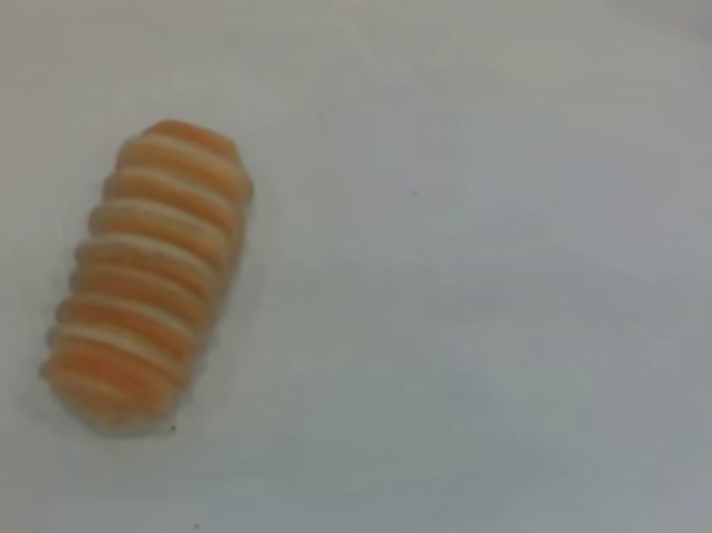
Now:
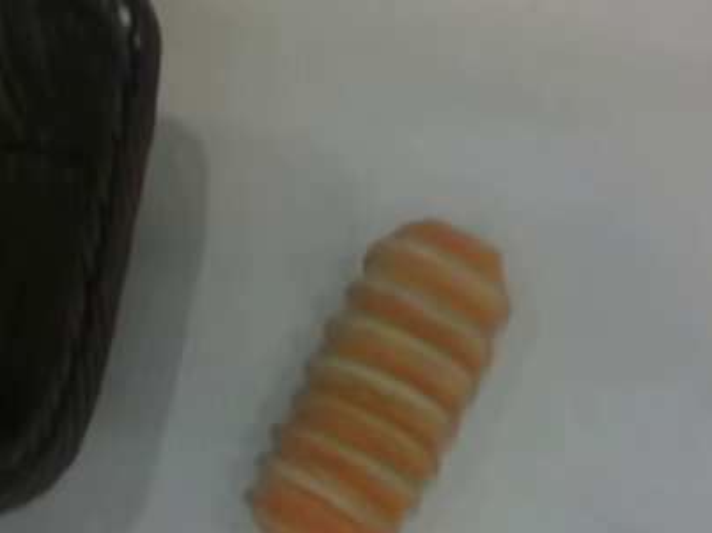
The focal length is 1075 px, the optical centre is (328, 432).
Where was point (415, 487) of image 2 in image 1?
[196, 333]
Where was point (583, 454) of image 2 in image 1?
[345, 301]
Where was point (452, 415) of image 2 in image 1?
[219, 274]
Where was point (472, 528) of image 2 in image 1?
[259, 376]
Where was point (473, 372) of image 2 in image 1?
[232, 236]
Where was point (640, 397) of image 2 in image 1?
[384, 249]
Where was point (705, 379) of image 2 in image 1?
[435, 226]
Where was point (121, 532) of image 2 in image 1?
out of view
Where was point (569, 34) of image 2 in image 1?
out of view
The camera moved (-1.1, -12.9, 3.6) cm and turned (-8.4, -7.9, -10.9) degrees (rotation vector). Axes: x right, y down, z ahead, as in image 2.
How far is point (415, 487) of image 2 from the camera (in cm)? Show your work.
Match in image 1: (196, 333)
Lens distortion: small
Without the rotation = (196, 333) rotated by (8.4, 7.9, 10.9) degrees = (379, 163)
Disparity in y = 163 - 487 = -324 px
Pixels from centre = 163 - 432 = -269 px
Depth = (focal length * move down - pixels from centre * move ahead) / disparity = (1075 * (-12.9) - (-269) * 3.6) / (-324) = (-13867.5 - (-968.4)) / (-324) = -12899.1 / (-324) = 39.8 cm
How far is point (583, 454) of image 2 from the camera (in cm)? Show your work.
Match in image 1: (345, 301)
Lens distortion: small
Without the rotation = (345, 301) rotated by (8.4, 7.9, 10.9) degrees = (538, 155)
Disparity in y = 155 - 454 = -299 px
Pixels from centre = 155 - 432 = -277 px
Depth = (focal length * move down - pixels from centre * move ahead) / disparity = (1075 * (-12.9) - (-277) * 3.6) / (-299) = (-13867.5 - (-997.2)) / (-299) = -12870.3 / (-299) = 43.0 cm
